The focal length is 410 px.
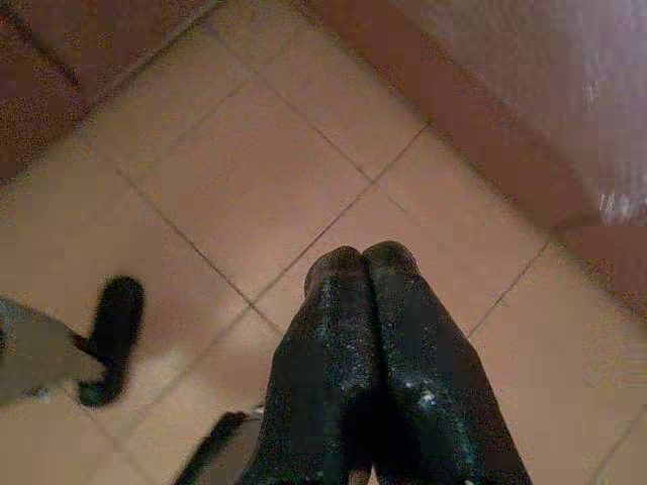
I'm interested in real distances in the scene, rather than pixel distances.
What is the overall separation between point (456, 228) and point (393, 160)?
0.531ft

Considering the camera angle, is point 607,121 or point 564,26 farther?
point 607,121

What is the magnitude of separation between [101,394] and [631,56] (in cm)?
75.3

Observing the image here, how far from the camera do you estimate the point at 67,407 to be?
2.043 feet

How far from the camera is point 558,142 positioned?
0.450m

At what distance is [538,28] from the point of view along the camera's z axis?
36.4 centimetres

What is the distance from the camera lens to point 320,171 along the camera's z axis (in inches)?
27.63

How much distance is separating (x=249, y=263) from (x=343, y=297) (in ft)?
2.027

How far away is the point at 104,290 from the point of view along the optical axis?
0.649 meters

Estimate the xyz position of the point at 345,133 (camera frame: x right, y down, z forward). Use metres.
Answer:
(0.039, -0.184, 0.716)

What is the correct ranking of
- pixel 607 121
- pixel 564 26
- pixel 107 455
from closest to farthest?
pixel 564 26 → pixel 607 121 → pixel 107 455

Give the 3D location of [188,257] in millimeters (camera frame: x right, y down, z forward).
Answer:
(-223, 32, 672)

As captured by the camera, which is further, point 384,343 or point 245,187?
point 245,187

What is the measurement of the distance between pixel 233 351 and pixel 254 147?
0.345 metres

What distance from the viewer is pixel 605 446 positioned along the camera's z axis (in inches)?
26.72

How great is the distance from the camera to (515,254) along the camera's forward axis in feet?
2.322

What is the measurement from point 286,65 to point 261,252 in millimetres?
345

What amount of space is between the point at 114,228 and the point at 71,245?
0.075 metres

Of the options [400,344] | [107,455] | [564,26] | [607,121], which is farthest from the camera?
[107,455]

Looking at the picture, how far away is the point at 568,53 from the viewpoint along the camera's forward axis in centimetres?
35.9

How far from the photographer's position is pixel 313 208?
0.690m

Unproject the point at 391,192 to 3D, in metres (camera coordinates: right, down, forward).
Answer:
(0.119, -0.079, 0.703)

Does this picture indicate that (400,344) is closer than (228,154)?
Yes
